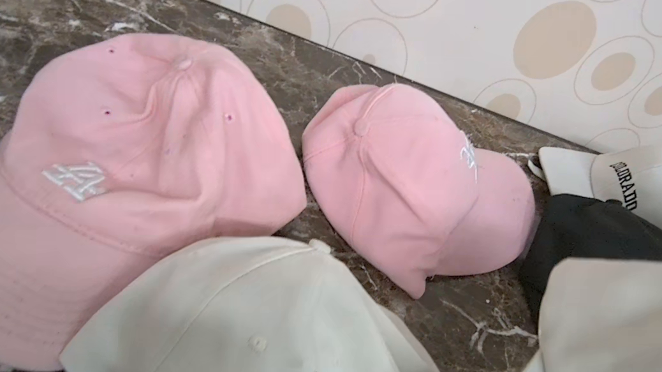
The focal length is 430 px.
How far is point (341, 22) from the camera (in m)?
0.543
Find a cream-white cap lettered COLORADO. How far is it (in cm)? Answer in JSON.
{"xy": [645, 177], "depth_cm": 52.5}
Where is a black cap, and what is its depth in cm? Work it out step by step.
Location: (586, 228)
Edge pixels: (519, 268), (643, 219)
Size in the image = √((643 - 519)² + (268 - 219)²) = 133 px
Physical size ≈ 13.4 cm
Depth = focal length · physical size / size in the image = 430 · 13.4 / 133 = 43.3 cm
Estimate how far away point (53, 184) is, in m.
0.247
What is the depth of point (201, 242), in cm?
25.9
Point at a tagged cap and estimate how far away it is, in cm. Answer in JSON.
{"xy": [143, 158], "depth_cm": 28.2}
